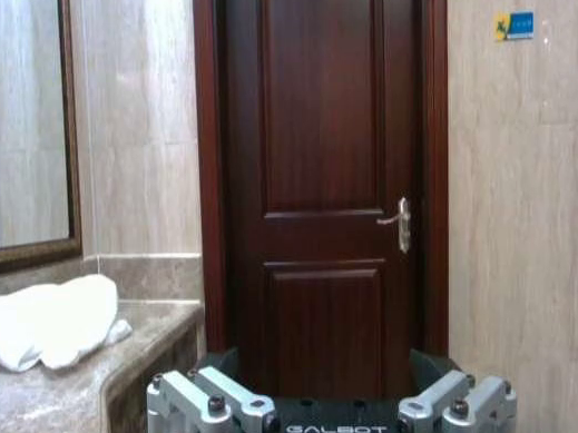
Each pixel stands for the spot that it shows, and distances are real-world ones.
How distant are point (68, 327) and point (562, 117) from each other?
1463 millimetres

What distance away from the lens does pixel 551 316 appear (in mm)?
1134

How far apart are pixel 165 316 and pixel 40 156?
0.638 metres

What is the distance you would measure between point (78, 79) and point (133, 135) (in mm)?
213

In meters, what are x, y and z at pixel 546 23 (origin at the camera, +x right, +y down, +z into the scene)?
(0.817, -0.459, 1.126)

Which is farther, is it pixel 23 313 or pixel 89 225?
pixel 89 225

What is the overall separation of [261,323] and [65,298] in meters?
0.629

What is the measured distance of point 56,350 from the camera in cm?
74.4

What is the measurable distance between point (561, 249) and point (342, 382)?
0.805 m

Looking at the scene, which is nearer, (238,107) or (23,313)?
(23,313)

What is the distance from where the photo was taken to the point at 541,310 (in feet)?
3.728

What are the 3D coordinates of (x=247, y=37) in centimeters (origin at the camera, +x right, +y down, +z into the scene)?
(-14.5, -47.2, 129.5)

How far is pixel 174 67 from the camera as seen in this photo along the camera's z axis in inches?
48.57

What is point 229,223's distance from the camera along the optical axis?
1.275 m

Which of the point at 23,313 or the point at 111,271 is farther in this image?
the point at 111,271

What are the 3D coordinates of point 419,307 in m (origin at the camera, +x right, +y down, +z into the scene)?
(0.449, 0.236, 1.220)

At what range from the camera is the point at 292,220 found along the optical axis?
129.3 cm

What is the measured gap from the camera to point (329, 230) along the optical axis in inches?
50.47

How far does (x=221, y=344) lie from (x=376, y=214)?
630 mm

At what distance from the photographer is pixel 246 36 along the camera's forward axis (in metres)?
1.295

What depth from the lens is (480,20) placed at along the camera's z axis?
44.88 inches
